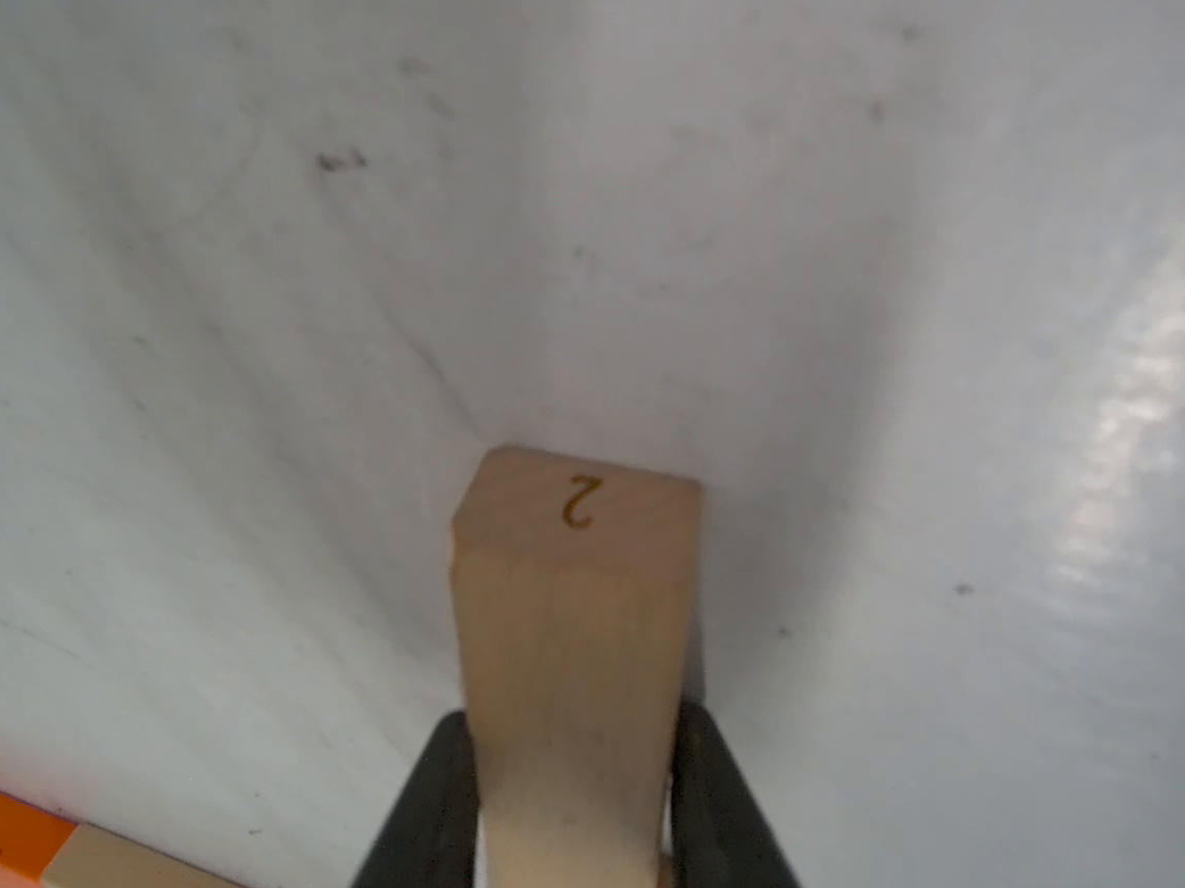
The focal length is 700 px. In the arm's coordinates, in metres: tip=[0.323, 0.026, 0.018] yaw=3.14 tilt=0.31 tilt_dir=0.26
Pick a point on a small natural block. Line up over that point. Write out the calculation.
Small natural block: pixel (579, 591)
Going straight down, the gripper lands at: (583, 748)
Error right in the picture ≈ 0.002 m
Error up in the picture ≈ 0.039 m
Picture right, in the arm's axes = (cos(yaw), sin(yaw)) = (cos(3.14), sin(3.14)) = (-1.000, 0.002)
Picture up, in the arm's axes = (-sin(yaw), cos(yaw)) = (-0.002, -1.000)
Move = error right × picture right + error up × picture up = 0.002 × (-1.000, 0.002) + 0.039 × (-0.002, -1.000) = (-0.002, -0.039) m
Goal = tip + move = (0.323, 0.026) + (-0.002, -0.039) = (0.321, -0.013) m
Length of the move = √((-0.002)² + (-0.039)²) = 0.039 m
Lined up already (within 0.02 m)? 0.039 ≥ 0.02, so no
